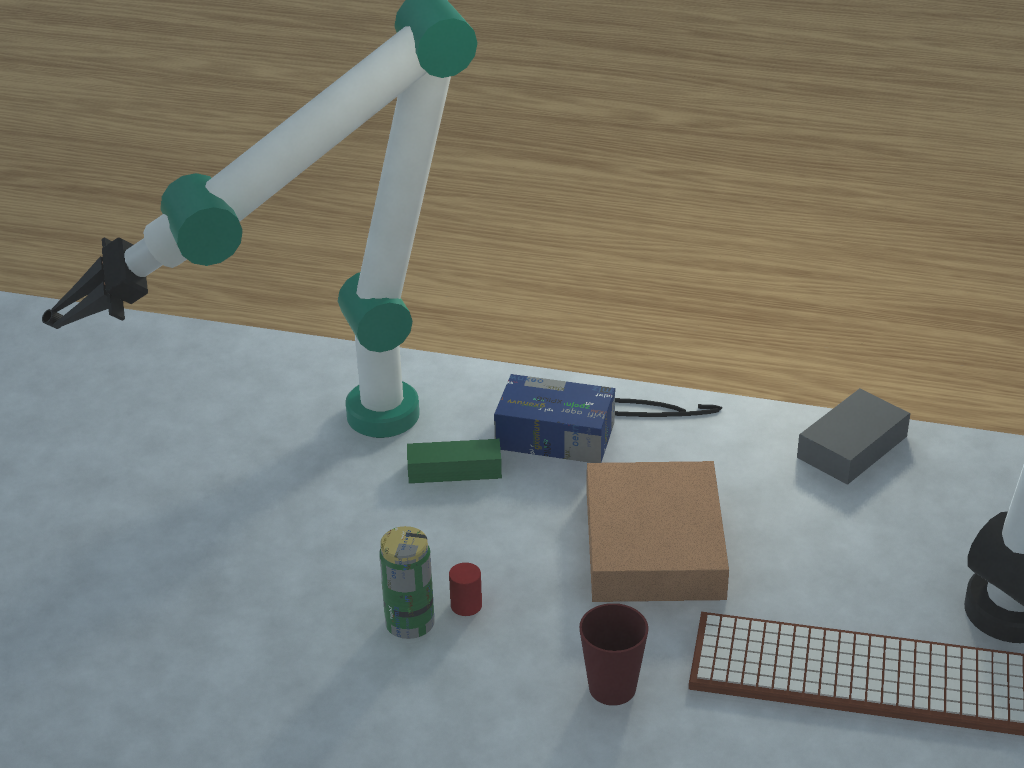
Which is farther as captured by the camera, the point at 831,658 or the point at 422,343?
the point at 422,343

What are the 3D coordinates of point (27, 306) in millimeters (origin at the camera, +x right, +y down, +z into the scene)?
(-798, -128, 2928)

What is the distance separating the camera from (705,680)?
2216 mm

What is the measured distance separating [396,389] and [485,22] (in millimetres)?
2736

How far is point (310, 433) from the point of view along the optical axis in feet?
8.682

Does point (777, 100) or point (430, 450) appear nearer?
point (430, 450)

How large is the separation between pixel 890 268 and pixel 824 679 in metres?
2.036

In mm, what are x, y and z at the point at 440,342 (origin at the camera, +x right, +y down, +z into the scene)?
(-156, -91, 3886)

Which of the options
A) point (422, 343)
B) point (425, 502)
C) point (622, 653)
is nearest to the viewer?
point (622, 653)

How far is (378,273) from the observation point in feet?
8.175

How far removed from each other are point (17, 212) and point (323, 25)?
47.47 inches

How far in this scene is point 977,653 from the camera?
2243 millimetres

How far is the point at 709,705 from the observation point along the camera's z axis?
2201 millimetres

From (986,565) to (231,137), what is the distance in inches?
112.67

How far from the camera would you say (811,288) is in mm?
4025

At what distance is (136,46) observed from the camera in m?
5.063

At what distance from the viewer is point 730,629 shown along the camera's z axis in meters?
2.281

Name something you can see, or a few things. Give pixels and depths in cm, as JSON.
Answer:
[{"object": "cup", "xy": [613, 651], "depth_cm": 213.1}, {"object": "box", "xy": [853, 436], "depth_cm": 254.5}]
